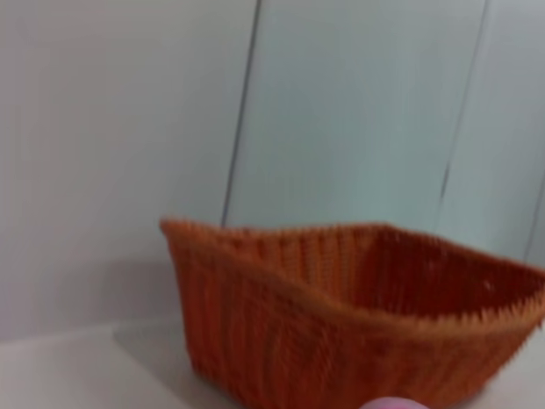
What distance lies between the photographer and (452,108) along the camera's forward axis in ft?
2.373

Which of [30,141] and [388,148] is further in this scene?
[388,148]

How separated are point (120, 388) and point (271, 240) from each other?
0.178m

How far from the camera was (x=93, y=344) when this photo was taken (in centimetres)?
44.4

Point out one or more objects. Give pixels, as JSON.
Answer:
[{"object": "orange basket", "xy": [345, 326]}, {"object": "peach", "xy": [393, 406]}]

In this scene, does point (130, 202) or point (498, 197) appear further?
point (498, 197)

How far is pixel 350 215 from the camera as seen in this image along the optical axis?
2.118 ft

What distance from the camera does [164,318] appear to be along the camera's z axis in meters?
0.515

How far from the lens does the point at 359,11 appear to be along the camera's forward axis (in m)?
0.566

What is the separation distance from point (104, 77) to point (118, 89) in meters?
0.014

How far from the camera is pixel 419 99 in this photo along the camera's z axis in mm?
674

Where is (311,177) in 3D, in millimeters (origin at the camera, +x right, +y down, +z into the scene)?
(43, -30, 589)

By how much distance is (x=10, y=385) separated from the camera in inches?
14.48

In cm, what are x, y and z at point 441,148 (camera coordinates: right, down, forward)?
(22.8, -7.6, 73.1)

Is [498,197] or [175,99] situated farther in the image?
[498,197]

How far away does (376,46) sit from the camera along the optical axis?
59.8 centimetres

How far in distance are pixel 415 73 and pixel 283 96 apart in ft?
0.679

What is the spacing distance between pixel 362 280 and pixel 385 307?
0.039 meters
